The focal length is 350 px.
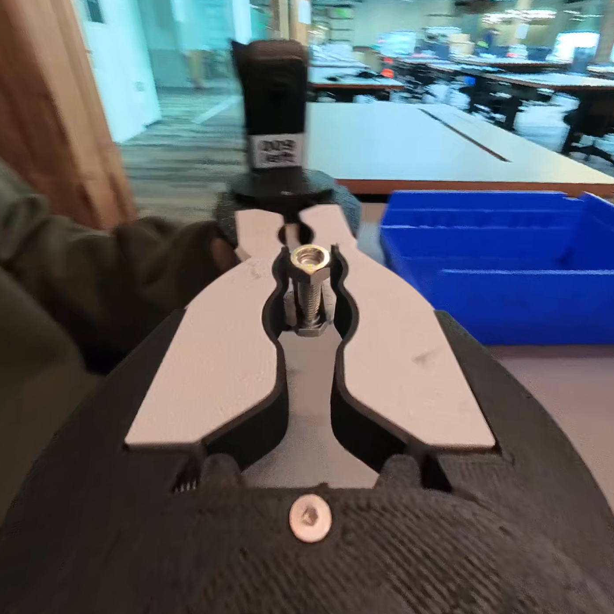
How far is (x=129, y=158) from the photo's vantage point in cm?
354.7

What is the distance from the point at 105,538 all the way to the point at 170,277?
11.63 inches

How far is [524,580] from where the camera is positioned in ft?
0.158

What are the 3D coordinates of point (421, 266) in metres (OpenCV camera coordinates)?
(0.169, -0.065, 0.519)

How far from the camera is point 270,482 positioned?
27.8cm

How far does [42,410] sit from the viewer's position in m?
0.240

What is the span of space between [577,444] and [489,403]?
30.8cm

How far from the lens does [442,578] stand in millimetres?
48

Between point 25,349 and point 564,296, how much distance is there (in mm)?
445

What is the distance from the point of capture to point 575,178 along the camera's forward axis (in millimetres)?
703

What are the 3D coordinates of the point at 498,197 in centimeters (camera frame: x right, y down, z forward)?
(27.0, -15.8, 48.1)

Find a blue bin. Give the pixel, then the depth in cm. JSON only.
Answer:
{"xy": [528, 305], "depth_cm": 34.6}

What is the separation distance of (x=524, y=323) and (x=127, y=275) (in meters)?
0.393

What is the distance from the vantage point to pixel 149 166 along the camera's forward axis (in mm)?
3342

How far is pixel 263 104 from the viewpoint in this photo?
212 millimetres
